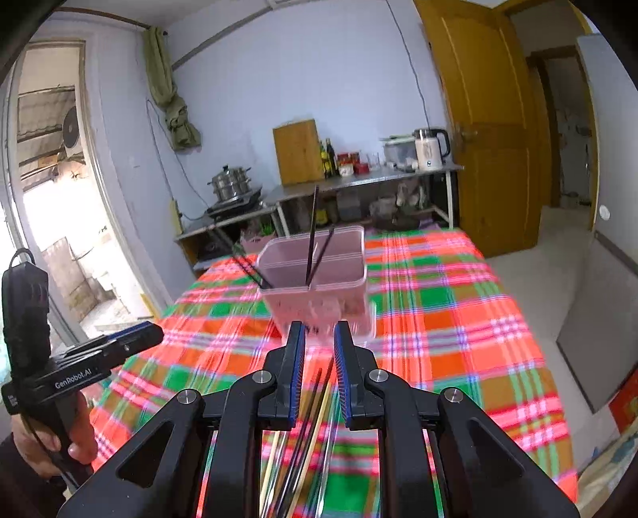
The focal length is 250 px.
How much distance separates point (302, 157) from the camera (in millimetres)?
1594

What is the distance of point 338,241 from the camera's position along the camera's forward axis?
36.5cm

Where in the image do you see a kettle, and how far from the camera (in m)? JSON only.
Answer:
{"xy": [430, 149], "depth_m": 1.137}

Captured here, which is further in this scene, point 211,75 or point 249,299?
point 211,75

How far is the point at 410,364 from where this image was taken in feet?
0.928

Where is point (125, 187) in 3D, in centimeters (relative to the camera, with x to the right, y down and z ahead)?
(-110.4, -45.7, 103.7)

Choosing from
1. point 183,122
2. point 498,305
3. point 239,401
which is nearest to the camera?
point 239,401

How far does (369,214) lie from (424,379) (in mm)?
1537

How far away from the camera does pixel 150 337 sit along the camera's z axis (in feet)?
0.570

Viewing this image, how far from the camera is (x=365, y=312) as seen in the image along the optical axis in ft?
1.034

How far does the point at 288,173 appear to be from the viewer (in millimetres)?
1670

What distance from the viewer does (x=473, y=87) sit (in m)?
0.968

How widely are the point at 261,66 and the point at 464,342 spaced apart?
1969mm

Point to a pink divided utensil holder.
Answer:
(319, 279)

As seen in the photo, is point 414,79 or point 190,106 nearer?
point 414,79

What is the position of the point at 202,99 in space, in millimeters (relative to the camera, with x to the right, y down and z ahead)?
(-888, -1299, 1415)

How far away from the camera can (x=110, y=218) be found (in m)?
1.036

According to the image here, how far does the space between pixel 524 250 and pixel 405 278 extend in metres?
1.853

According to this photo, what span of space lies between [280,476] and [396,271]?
15.46 inches
